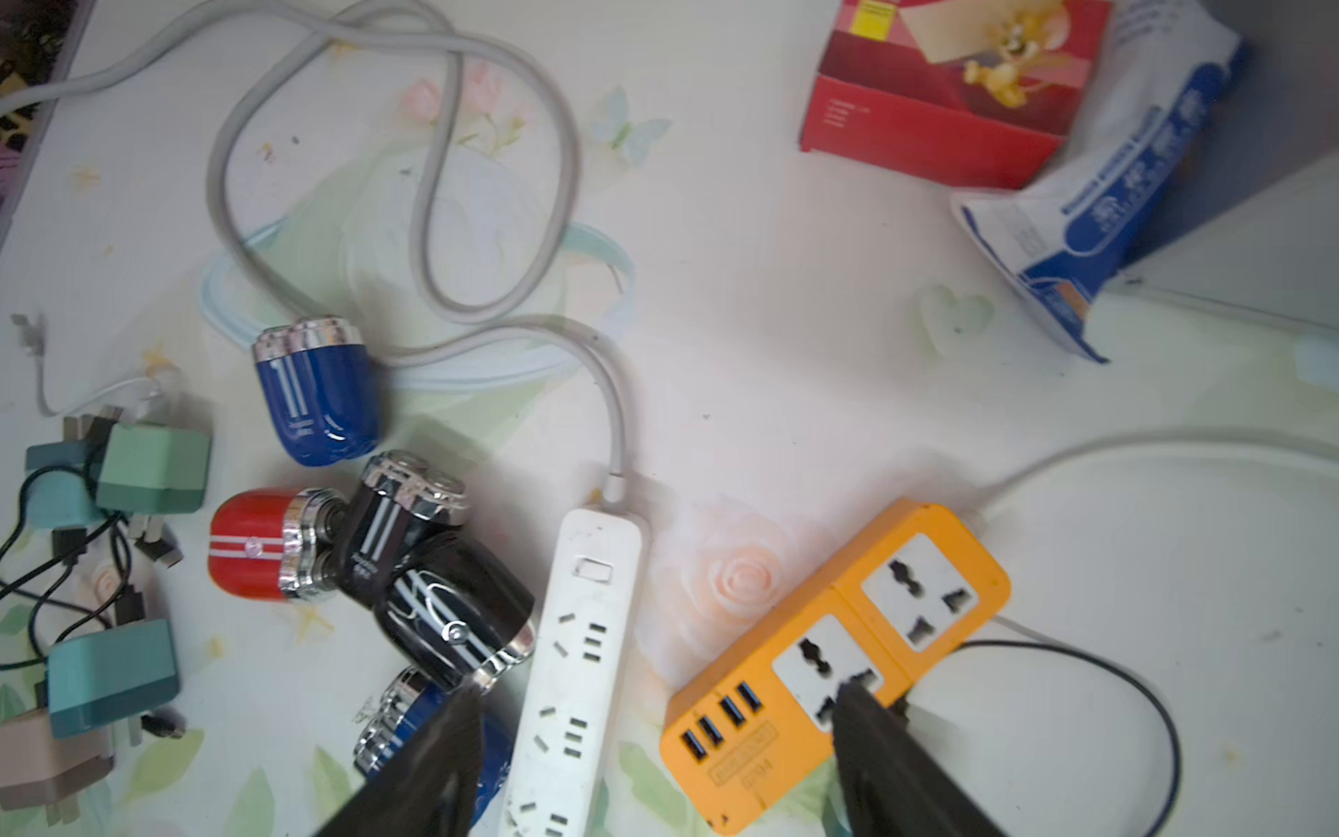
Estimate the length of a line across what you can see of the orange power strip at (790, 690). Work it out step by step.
True size ≈ 16.1 cm
Endpoints: (681, 786), (971, 535)
Apparent size = sqrt((971 - 681)^2 + (786 - 535)^2) = 384 px
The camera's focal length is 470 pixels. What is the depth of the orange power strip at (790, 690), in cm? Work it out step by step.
Depth = focal length * true size / apparent size = 470 * 16.1 / 384 = 19.7 cm
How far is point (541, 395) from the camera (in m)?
0.26
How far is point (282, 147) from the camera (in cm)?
29.7
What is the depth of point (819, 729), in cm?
20.0
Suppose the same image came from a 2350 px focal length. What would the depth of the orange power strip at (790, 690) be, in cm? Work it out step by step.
Depth = focal length * true size / apparent size = 2350 * 16.1 / 384 = 98.5 cm
